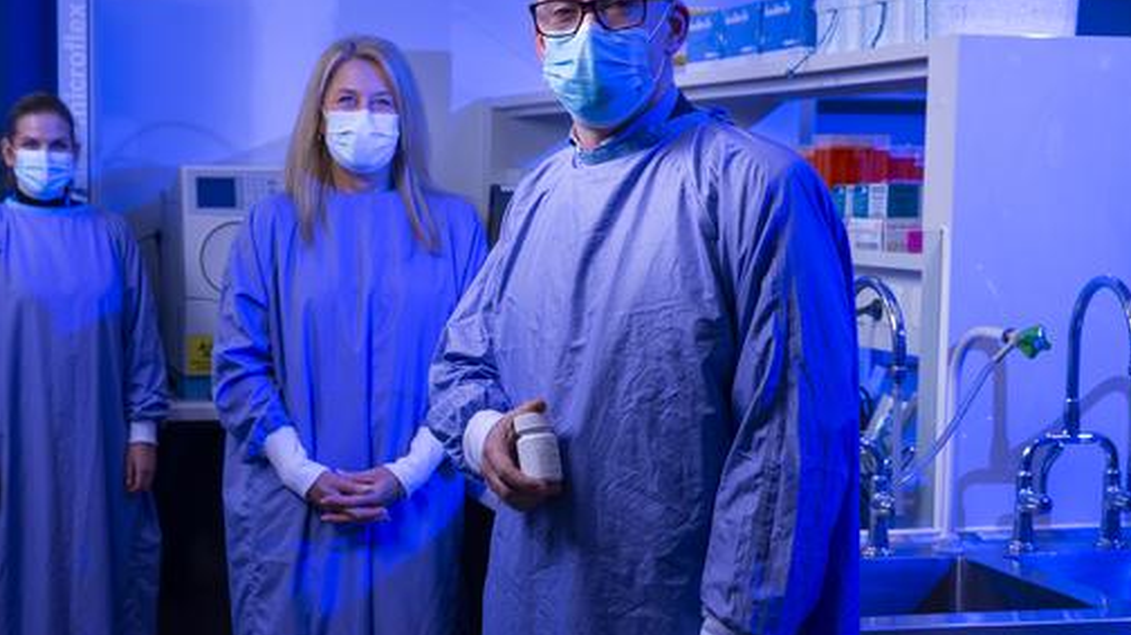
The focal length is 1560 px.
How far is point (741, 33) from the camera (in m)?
2.785
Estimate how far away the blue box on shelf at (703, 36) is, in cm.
300.0
